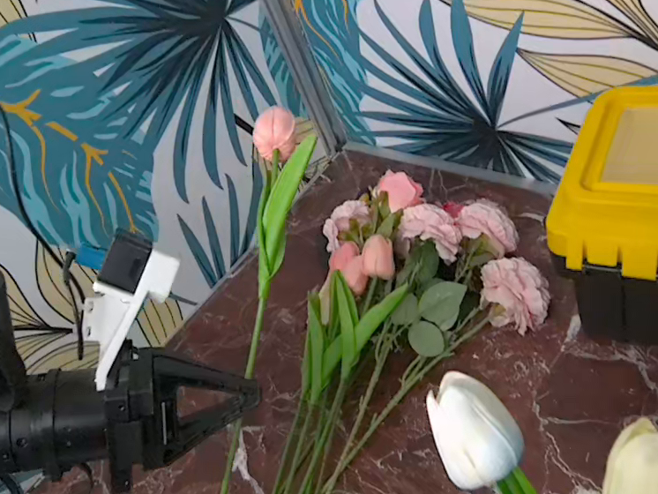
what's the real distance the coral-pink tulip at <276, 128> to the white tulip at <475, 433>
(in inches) Looks like 11.1 in.
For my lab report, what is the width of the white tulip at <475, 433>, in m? 0.033 m wide.
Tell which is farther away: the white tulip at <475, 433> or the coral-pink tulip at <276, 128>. The more distant is the coral-pink tulip.
